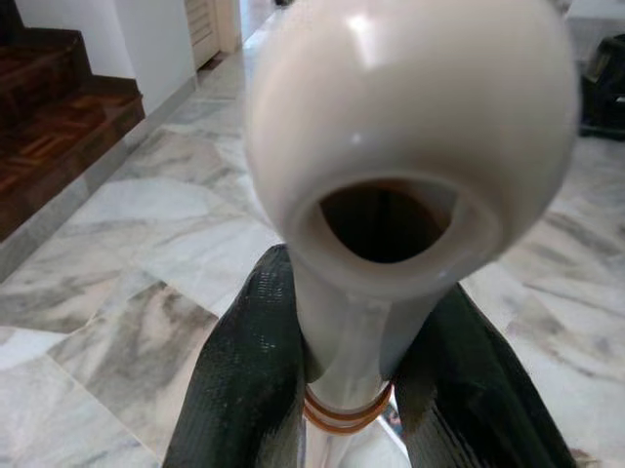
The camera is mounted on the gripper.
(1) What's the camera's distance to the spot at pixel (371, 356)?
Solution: 65 mm or so.
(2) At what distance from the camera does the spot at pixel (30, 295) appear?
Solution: Its depth is about 1016 mm.
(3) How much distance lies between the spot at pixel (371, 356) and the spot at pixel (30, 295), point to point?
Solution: approx 1216 mm
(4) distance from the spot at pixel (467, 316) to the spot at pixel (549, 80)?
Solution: Roughly 38 mm in a straight line.
